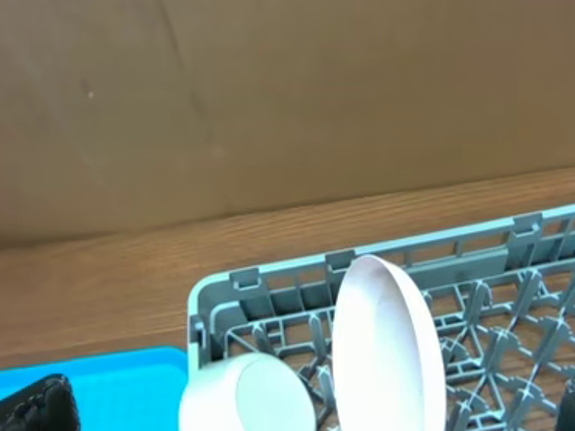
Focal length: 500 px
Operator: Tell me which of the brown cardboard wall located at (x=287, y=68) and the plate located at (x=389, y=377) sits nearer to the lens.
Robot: plate
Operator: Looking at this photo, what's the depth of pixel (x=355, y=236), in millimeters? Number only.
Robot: 624
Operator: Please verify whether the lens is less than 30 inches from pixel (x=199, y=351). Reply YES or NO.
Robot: YES.
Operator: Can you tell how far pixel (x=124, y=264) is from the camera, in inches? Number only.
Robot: 25.9
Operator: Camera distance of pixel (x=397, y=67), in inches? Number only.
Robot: 20.2
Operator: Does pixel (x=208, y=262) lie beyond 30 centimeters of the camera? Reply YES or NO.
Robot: YES.
